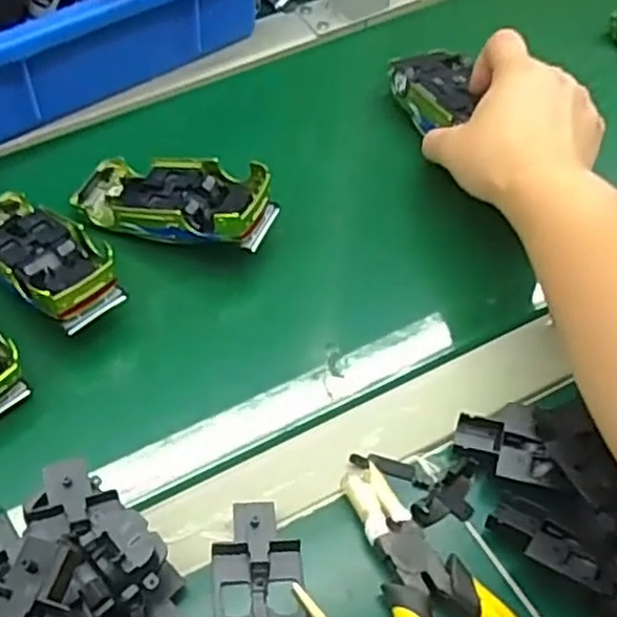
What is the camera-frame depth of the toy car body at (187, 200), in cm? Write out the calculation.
Opposite edges: (75, 193), (278, 215)
Real span across the view ≈ 13.4 cm
Span in pixels = √((278 − 75)² + (215 − 193)²) = 204 px
Focal length ≈ 720 px
Depth = focal length × real span / span in pixels = 720 × 13.4 / 204 = 47.3 cm
